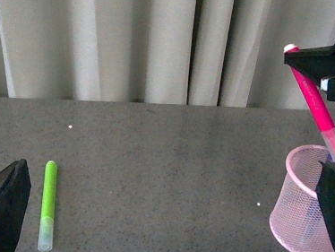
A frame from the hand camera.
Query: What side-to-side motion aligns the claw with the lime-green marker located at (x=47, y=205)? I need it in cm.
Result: For the lime-green marker located at (x=47, y=205): 11.8cm to the left.
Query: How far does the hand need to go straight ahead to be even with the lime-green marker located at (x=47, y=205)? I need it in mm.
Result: That'd be 231mm.
